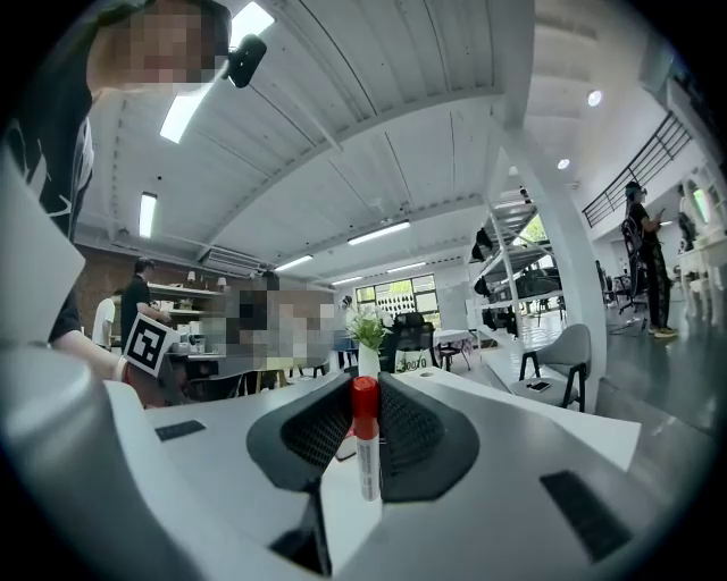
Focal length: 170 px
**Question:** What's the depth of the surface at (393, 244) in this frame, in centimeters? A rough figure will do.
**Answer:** approximately 423 centimeters

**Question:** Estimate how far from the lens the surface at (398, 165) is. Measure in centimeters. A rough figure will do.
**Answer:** approximately 191 centimeters

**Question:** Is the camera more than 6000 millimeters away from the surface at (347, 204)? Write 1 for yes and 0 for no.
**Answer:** 0

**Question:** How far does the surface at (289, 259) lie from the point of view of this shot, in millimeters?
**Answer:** approximately 4165 millimeters

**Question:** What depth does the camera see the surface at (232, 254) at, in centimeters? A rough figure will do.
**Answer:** approximately 331 centimeters

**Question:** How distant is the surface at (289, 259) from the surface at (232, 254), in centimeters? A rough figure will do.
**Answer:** approximately 137 centimeters

